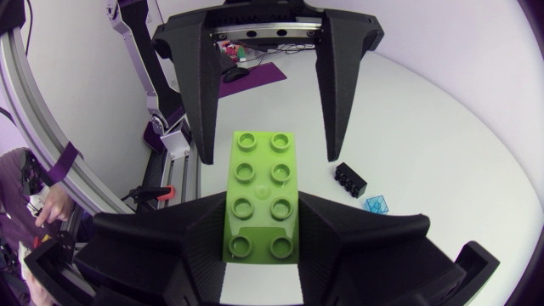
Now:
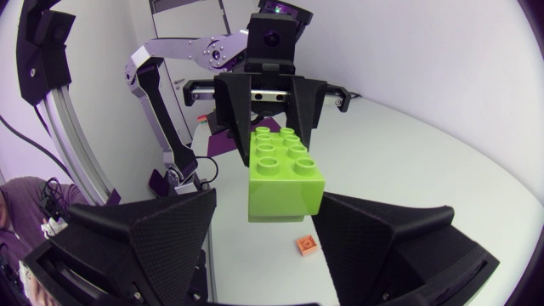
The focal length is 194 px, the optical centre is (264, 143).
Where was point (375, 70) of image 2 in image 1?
[387, 24]
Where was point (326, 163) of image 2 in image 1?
hidden
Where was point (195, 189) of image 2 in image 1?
[184, 140]
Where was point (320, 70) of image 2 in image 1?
hidden
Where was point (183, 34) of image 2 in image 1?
out of view
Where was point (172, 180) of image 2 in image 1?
[156, 129]
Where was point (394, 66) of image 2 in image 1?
[410, 23]
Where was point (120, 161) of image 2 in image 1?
[113, 116]
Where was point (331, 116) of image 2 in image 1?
hidden
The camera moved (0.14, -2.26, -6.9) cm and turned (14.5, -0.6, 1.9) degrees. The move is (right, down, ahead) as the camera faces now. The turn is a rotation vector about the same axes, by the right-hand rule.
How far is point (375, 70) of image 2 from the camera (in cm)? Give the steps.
In image 1: (387, 24)
Lens distortion: too large to triangulate
Estimated depth ≈ 80.6 cm
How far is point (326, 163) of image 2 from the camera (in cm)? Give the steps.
In image 1: hidden, so can't triangulate
Estimated depth ≈ 56.6 cm
